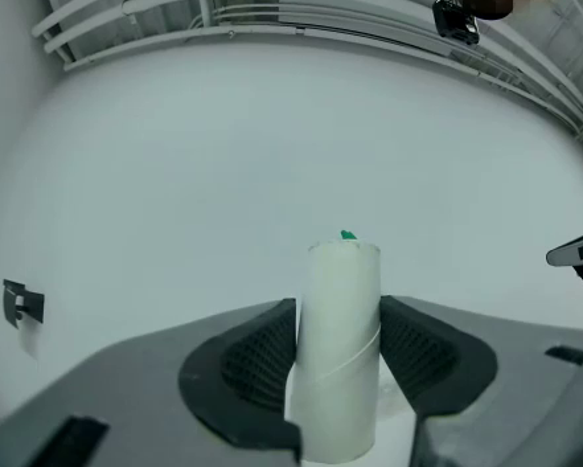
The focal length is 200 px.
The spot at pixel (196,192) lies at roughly 22 in from the camera.
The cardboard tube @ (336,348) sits 4 in from the camera.
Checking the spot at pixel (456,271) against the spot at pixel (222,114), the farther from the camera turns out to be the spot at pixel (222,114).
